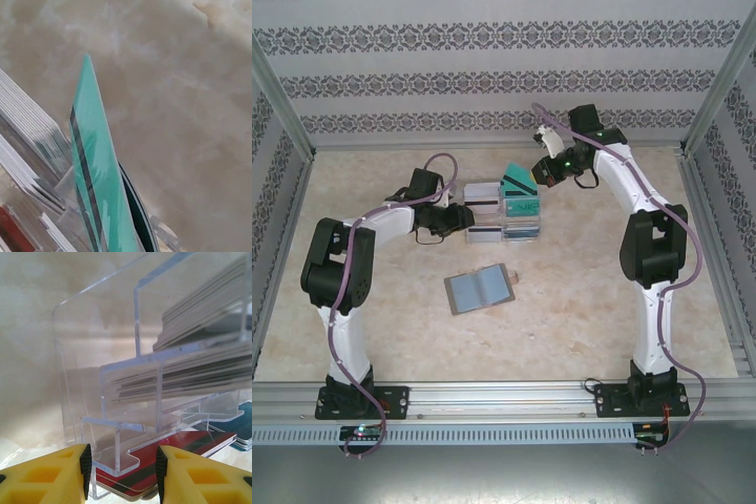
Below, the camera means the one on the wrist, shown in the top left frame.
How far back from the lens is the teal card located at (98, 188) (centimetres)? 11.5 centimetres
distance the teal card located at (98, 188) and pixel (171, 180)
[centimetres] 14.2 centimetres
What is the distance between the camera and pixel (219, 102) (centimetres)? 25.3 centimetres
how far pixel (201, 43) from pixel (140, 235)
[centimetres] 20.4 centimetres
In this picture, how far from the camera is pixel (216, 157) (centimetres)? 24.1 centimetres
